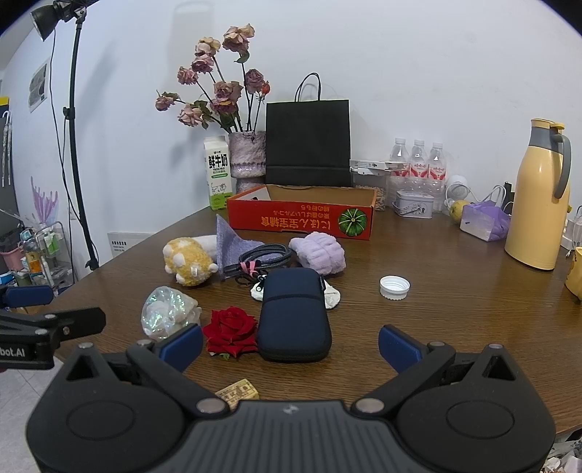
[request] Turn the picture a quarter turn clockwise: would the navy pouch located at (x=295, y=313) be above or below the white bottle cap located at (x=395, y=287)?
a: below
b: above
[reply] b
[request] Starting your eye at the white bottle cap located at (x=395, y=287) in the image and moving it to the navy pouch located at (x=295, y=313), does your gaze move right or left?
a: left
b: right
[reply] a
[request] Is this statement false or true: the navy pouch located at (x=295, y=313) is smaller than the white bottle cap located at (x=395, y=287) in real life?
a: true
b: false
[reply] b
